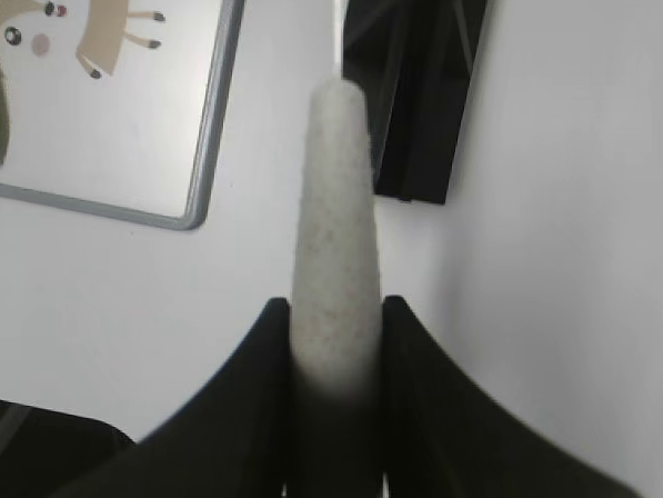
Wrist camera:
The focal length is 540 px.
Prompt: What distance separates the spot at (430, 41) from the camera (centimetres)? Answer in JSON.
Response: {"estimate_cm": 19.7}

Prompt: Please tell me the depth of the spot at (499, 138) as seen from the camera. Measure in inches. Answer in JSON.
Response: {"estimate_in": 12.4}

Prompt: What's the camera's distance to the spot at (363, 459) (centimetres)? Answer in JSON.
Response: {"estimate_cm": 9.2}

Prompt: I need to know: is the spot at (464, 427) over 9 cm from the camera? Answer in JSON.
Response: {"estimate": false}

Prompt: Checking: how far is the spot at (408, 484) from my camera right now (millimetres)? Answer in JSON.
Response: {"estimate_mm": 84}

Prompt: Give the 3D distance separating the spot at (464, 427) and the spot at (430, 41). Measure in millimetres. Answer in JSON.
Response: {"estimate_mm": 160}

